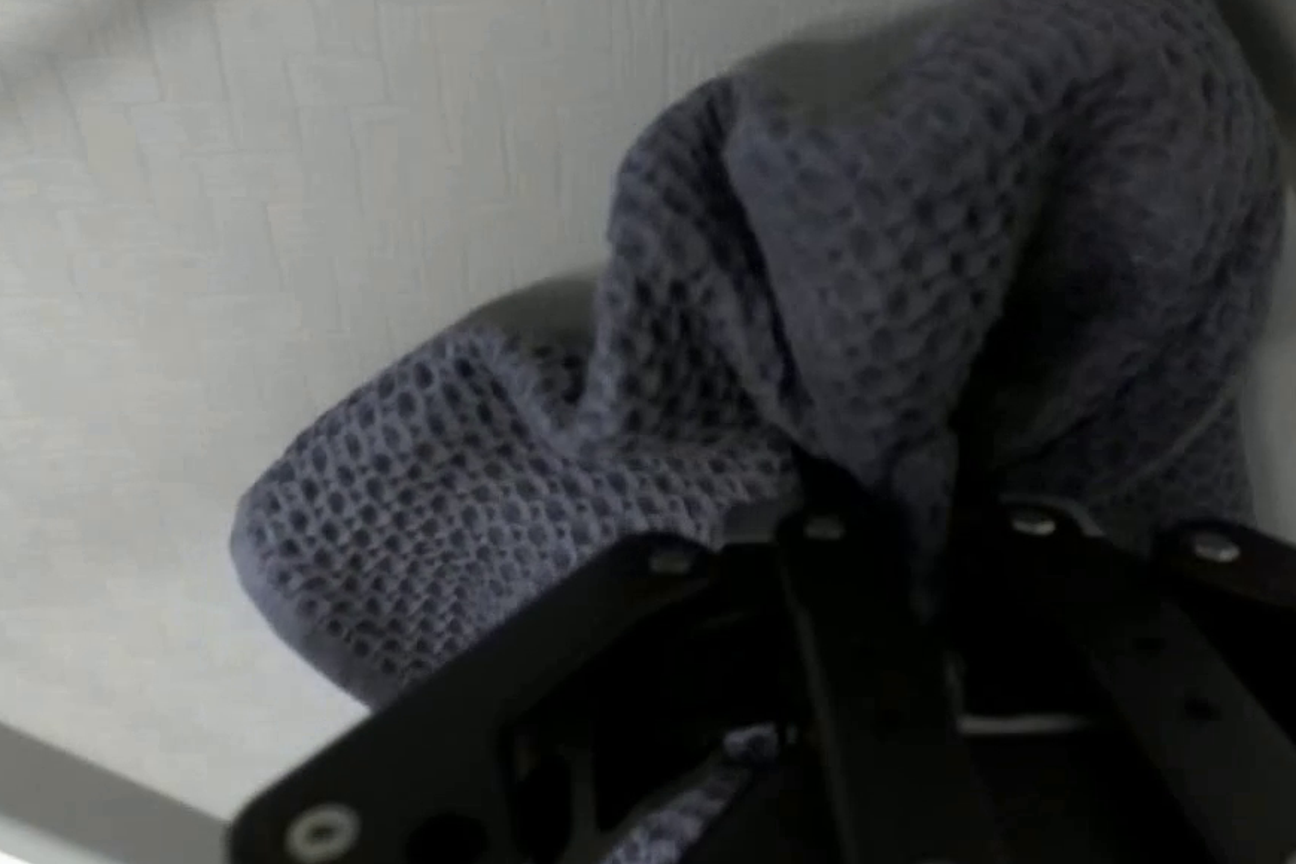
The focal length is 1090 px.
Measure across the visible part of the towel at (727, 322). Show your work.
Actual span ≈ 14.3 cm
Opposite edges: (334, 407), (1282, 203)
Span in pixels = sqrt((1282 - 334)^2 + (407 - 203)^2) = 970 px
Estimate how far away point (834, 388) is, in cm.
13.6
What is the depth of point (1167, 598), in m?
0.113
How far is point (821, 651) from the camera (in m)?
0.099
